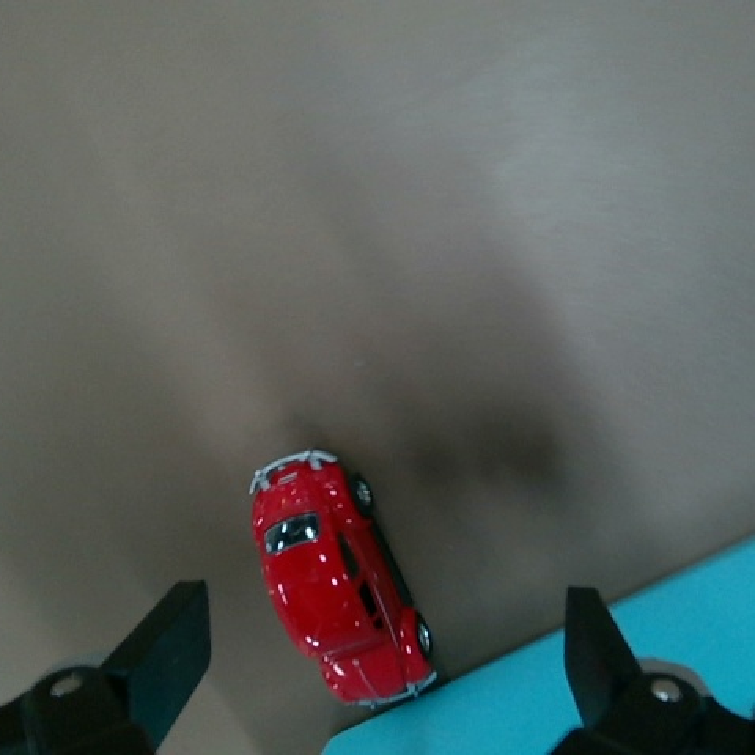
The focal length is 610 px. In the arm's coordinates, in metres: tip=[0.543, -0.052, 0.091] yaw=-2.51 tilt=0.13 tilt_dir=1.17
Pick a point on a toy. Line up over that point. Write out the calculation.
Toy: pixel (340, 596)
Spot straight below the gripper: (430, 482)
Error right in the image ~ -0.030 m
Error up in the image ~ -0.031 m
Image right, in the arm's axes = (cos(yaw), sin(yaw)) = (cos(-2.51), sin(-2.51)) = (-0.807, -0.590)
Image up, in the arm's axes = (-sin(yaw), cos(yaw)) = (0.590, -0.807)
Move = error right * image right + error up * image up = -0.030 * (-0.807, -0.590) + (-0.031) * (0.590, -0.807) = (0.006, 0.043) m
New position = tip + move = (0.543, -0.052) + (0.006, 0.043) = (0.549, -0.009) m
Distance to move = sqrt(0.006**2 + 0.043**2) = 0.043 m
Lined up before moving (within 0.02 m)? 0.043 >= 0.02, so no
